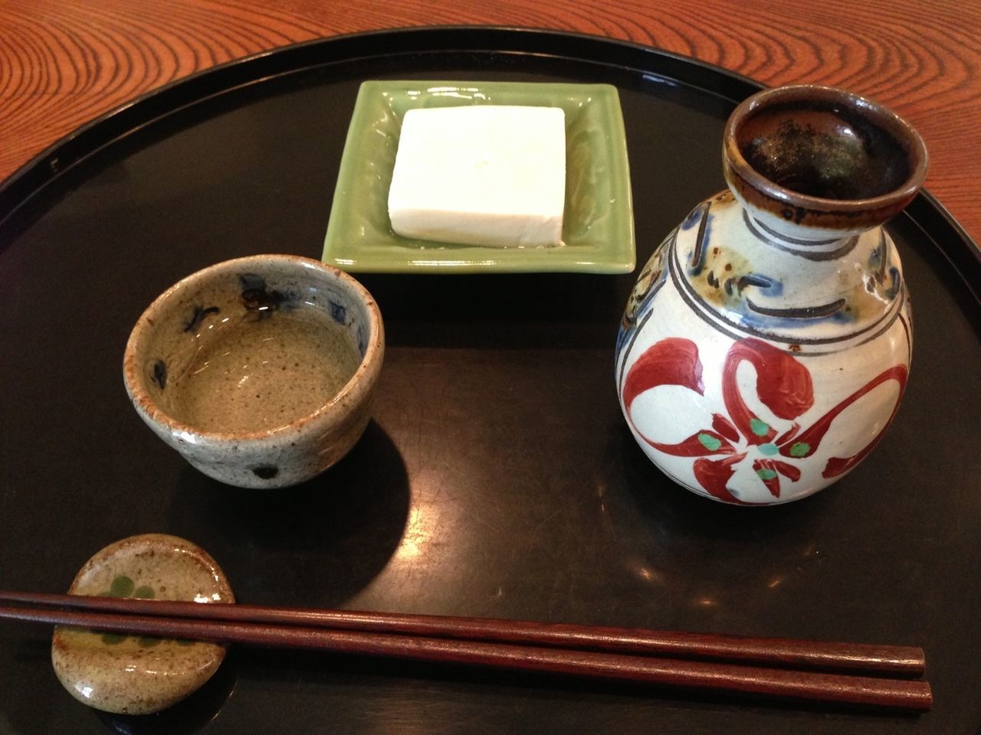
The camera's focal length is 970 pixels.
<question>Estimate the distance between the camera and the chopstick rest at (137, 651).
[A] 12.9 in [B] 19.1 in [C] 8.7 in [D] 5.9 in</question>
<answer>[C]</answer>
<question>which of the ceramic sake flask and the white tofu block does the camera see from farther away
[A] the ceramic sake flask [B] the white tofu block</question>
<answer>[B]</answer>
<question>From where this photo was taken, how far away is the ceramic cup?
[A] 10.7 in [B] 1.8 in [C] 3.3 in [D] 5.9 in</question>
<answer>[A]</answer>
<question>Need to know the nearer one: the green ceramic plate at (582, 204) or the spot at (280, 292).
[A] the green ceramic plate at (582, 204) [B] the spot at (280, 292)</question>
<answer>[B]</answer>
<question>please estimate depth for the spot at (277, 184)
[A] 13.4 in [B] 27.2 in</question>
<answer>[A]</answer>
<question>What depth does the camera see the spot at (243, 99) at?
[A] 14.6 in [B] 27.2 in</question>
<answer>[A]</answer>
<question>How far away from the viewer does the spot at (763, 524) sit?
[A] 28.9 in [B] 20.2 in [C] 14.2 in [D] 9.9 in</question>
<answer>[D]</answer>
